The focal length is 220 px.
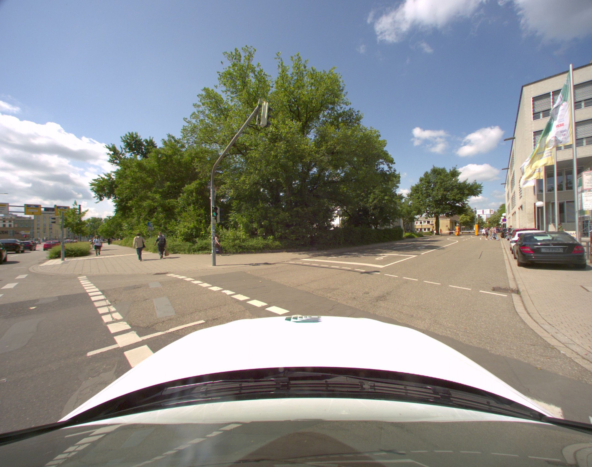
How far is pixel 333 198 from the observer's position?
23.9 meters

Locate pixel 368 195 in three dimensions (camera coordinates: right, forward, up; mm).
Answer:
(9197, 29648, 4822)

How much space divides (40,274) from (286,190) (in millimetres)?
15712

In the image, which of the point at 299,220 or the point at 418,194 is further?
the point at 418,194

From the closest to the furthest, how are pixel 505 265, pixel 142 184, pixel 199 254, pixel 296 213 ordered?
pixel 505 265 < pixel 199 254 < pixel 296 213 < pixel 142 184

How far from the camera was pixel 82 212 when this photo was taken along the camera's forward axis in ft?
85.3

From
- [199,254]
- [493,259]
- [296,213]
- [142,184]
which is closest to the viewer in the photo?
[493,259]

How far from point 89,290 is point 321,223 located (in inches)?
637

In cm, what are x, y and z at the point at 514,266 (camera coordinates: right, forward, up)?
(888, 917, -140)

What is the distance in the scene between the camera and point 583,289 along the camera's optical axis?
5.47 metres

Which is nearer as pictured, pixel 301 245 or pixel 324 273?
pixel 324 273

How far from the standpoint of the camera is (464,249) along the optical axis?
53.7ft

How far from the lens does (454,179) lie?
5293 centimetres

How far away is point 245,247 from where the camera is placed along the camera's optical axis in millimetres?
17514

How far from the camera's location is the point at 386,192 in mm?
29576

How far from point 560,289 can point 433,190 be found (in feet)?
188

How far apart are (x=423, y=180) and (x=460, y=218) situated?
1342 inches

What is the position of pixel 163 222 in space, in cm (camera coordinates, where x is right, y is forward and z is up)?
(-1425, 2317, 101)

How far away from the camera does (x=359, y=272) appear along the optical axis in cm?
835

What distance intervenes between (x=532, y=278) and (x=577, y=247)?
2986mm

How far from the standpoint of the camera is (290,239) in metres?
19.0

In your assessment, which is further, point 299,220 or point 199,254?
point 299,220

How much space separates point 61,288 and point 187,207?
14.2 m
